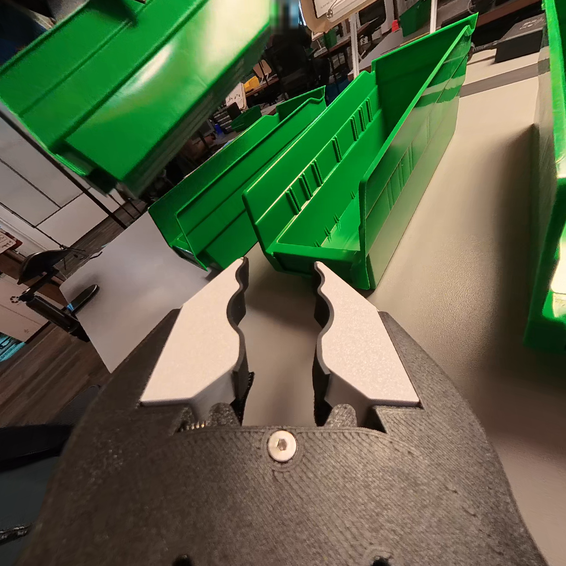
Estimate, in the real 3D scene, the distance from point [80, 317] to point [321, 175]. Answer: Best guess: 505 mm.
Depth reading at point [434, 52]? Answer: It's 263 mm away.
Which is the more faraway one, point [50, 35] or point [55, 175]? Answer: Point [55, 175] is farther.
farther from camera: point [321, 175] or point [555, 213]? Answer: My answer is point [321, 175].
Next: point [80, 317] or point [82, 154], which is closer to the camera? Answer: Should be point [82, 154].
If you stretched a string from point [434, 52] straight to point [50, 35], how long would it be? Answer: Estimated: 367 mm.
